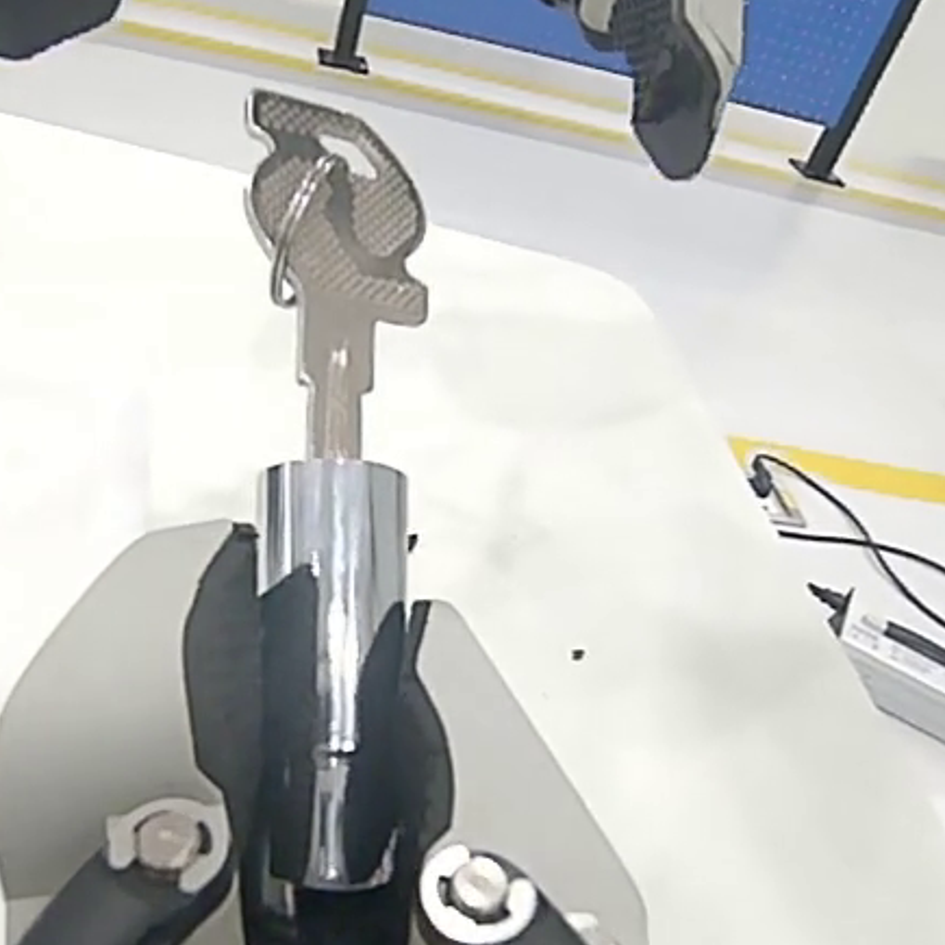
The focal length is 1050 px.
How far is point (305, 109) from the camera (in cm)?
12.7
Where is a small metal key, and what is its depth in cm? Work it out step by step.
Position in the image: (335, 203)
Opposite edges: (272, 282), (414, 248)
Size in the image = sqrt((414 - 272)^2 + (282 - 248)^2) = 146 px
True size: about 1.9 cm
Depth = focal length * true size / size in the image = 1050 * 1.9 / 146 = 13.7 cm
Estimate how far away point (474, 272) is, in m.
0.586
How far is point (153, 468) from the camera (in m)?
0.377
